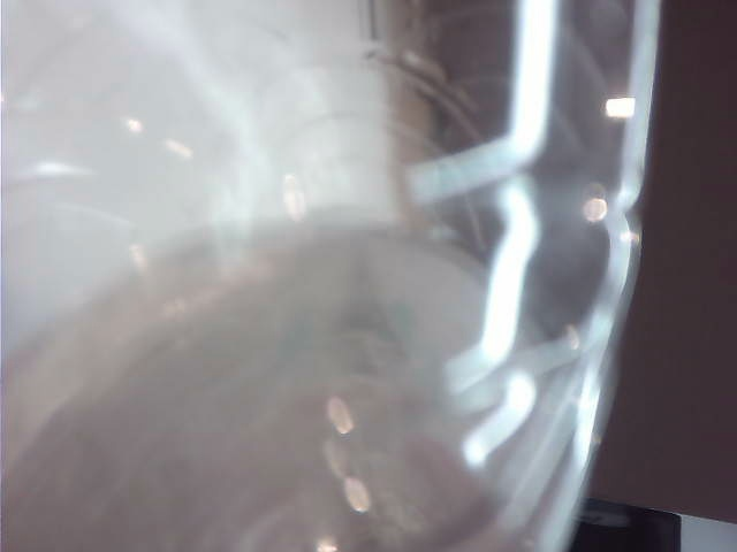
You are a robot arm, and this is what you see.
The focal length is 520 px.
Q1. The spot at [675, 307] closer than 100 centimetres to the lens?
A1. Yes

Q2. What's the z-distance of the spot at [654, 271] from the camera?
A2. Roughly 43.4 centimetres

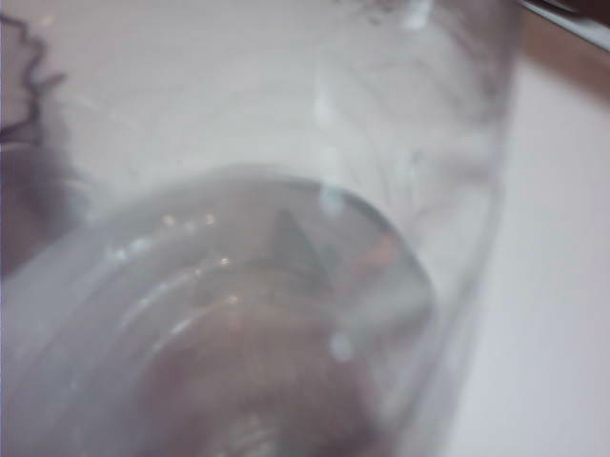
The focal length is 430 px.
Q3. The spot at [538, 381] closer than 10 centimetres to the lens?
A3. No

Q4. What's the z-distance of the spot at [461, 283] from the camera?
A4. Roughly 21.8 centimetres

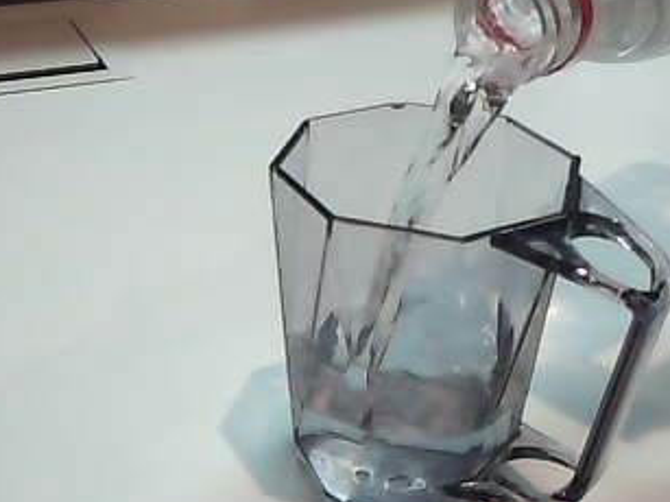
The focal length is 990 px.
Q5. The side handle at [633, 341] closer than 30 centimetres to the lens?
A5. Yes

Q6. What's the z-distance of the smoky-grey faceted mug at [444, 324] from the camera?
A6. Roughly 25.2 centimetres

